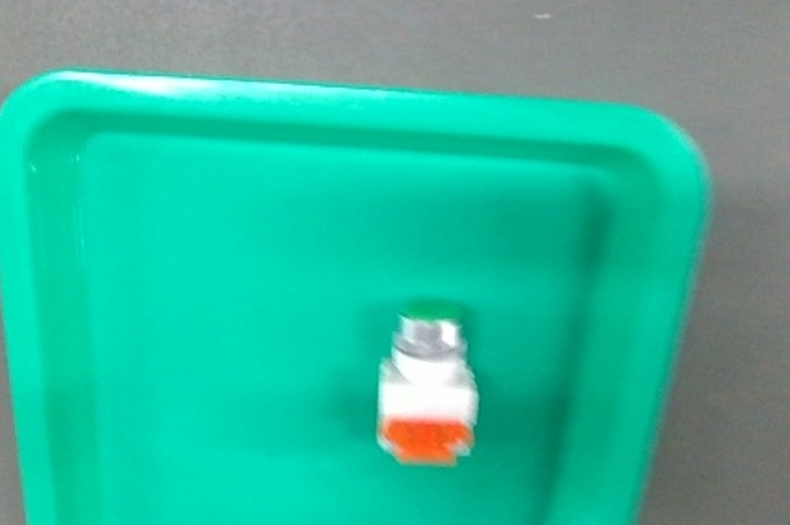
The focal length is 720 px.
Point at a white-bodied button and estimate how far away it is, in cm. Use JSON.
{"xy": [427, 393], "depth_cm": 28.9}
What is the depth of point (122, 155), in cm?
29.2
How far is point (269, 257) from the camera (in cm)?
30.3
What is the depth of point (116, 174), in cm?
29.4
